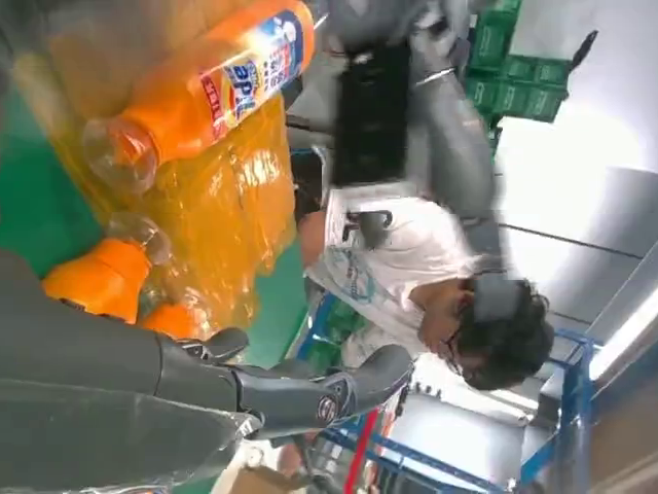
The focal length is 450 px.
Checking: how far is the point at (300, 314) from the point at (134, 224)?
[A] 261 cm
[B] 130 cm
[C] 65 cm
C
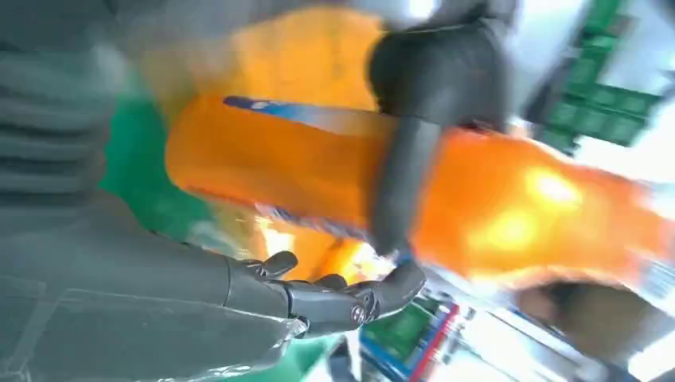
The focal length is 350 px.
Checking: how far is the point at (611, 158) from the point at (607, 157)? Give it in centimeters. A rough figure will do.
3 cm
